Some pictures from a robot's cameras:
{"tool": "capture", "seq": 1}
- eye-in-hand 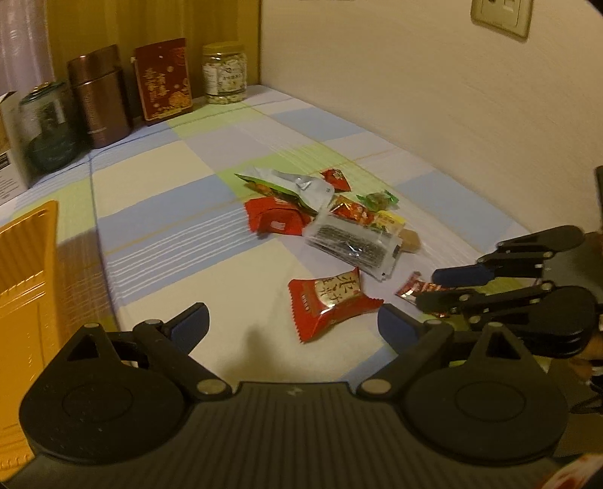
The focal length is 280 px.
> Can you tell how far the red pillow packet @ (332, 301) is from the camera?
Approximately 19.7 centimeters.
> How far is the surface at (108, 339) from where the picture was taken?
Approximately 7.4 centimeters.
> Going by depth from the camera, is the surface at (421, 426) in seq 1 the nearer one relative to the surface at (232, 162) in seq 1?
Yes.
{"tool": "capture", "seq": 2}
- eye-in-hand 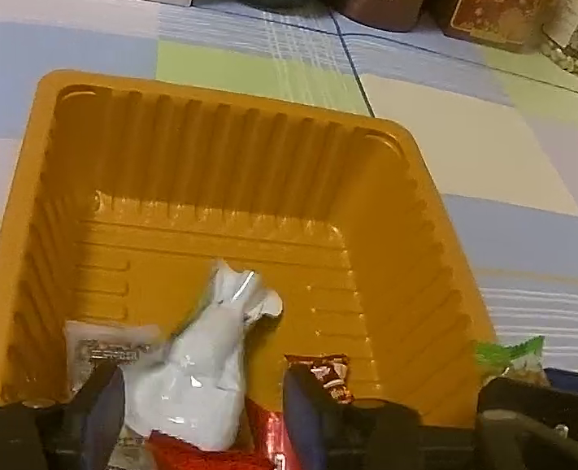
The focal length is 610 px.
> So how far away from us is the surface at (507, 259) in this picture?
Approximately 40.1 centimeters.
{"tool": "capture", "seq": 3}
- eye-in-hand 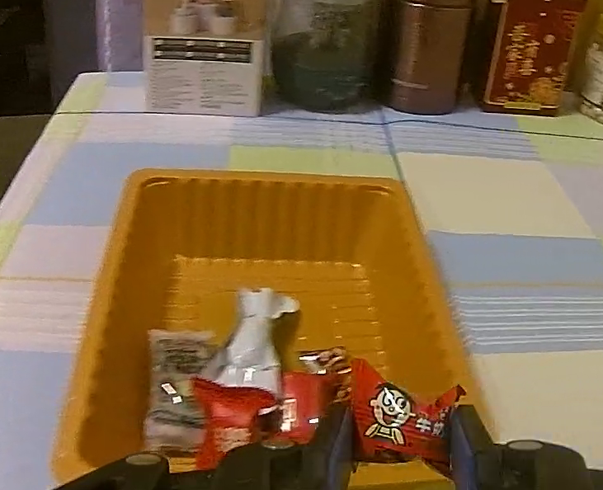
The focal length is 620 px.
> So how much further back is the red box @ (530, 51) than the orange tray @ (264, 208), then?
Approximately 22.1 centimeters.
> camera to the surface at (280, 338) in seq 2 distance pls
Approximately 30.5 centimeters.
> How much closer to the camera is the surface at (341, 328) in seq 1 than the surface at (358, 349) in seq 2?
10.5 centimeters.
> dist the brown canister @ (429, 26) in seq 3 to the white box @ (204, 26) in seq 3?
Approximately 25.4 centimeters.
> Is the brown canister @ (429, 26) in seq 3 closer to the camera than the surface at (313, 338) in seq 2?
No.
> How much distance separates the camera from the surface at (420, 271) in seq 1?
Approximately 25.2 centimeters.
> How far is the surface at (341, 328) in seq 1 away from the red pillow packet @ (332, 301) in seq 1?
Approximately 3.0 centimeters.
